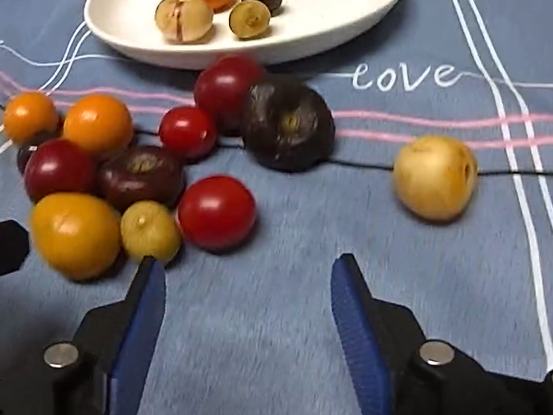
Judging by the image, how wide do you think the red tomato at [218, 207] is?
0.033 m
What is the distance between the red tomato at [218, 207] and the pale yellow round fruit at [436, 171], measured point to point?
0.091 m
